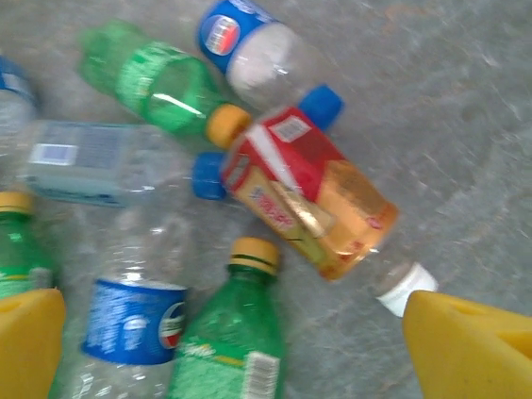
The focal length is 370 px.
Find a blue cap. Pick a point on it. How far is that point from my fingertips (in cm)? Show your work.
Where the fingertips would meet: pixel (235, 308), depth ≈ 9.3 cm
Blue cap: pixel (321, 104), depth ≈ 23.6 cm
Forward = object depth - fingertip depth = 23.6 - 9.3 = 14.3 cm
Right of the fingertips ≈ 5.5 cm
Down from the fingertips ≈ -7.7 cm
Straight-line distance = √(forward² + right² + down²) = √(14.3² + 5.5² + (-7.7)²) = 17.1 cm
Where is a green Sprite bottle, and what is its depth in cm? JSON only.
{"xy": [231, 351], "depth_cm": 18.4}
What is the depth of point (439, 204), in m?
0.233
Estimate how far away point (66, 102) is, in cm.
35.1
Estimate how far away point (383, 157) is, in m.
0.252
